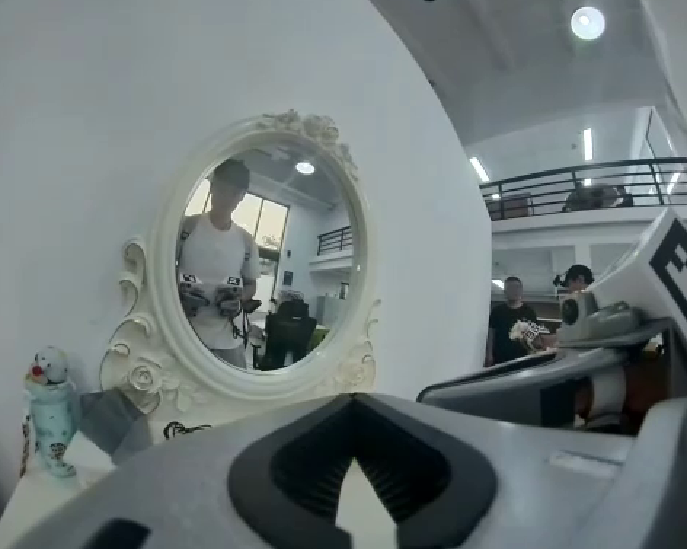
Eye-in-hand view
What's the camera depth reading for the point at (x=482, y=251)?
(A) 1.542 m
(B) 0.946 m
A
At what distance from the camera does the point at (x=483, y=125) appear?
(A) 33.672 m
(B) 7.681 m
(C) 3.668 m
(D) 16.082 m
C
Is the point at (x=300, y=268) farther from the camera than the point at (x=207, y=423)?
(A) No
(B) Yes
B
Is the point at (x=364, y=262) more remote from the camera than the point at (x=331, y=388)?
(A) Yes
(B) No
A
What is the distance between the camera and the point at (x=277, y=175)?
(A) 0.335 m
(B) 0.515 m
B
